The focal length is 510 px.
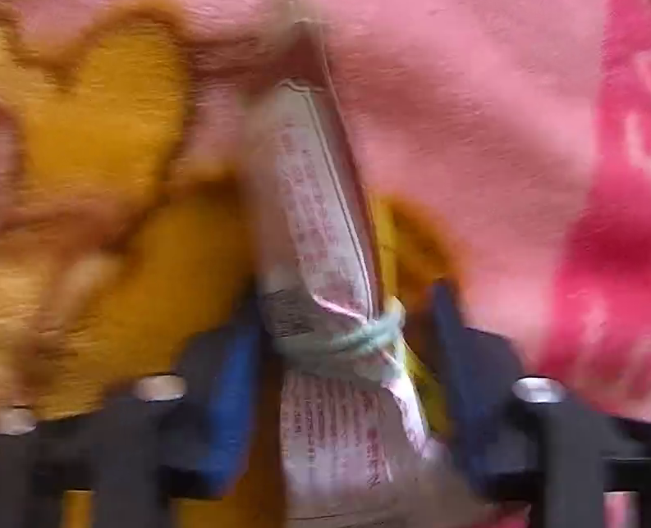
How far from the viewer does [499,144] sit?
4.91 inches

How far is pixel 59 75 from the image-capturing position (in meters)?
0.11

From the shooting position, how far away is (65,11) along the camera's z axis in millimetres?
107

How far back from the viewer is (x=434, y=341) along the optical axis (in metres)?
0.10

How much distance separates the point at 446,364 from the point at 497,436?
19 millimetres

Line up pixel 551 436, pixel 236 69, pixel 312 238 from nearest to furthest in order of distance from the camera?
1. pixel 551 436
2. pixel 312 238
3. pixel 236 69

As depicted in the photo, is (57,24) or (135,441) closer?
(135,441)

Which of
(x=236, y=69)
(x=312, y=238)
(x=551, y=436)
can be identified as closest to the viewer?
(x=551, y=436)

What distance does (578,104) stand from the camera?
13.2 cm

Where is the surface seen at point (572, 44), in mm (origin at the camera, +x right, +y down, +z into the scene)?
(79, -67, 136)

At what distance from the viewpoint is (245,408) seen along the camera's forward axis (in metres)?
0.09

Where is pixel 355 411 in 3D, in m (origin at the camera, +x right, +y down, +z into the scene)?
(0.005, 0.028, 0.094)

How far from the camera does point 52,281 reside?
0.329ft

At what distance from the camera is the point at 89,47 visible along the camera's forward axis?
0.354 ft

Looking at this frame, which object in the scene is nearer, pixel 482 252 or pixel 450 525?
pixel 450 525

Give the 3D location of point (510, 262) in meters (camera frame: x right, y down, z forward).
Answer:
(0.046, 0.001, 0.120)

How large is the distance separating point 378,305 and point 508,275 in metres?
0.04

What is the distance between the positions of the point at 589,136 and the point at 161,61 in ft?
0.40

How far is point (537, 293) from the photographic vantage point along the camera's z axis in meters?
0.12

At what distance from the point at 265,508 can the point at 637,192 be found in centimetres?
13.4

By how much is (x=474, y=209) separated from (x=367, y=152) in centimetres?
3.0

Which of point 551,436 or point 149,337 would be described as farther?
point 149,337

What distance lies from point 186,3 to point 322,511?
121 mm
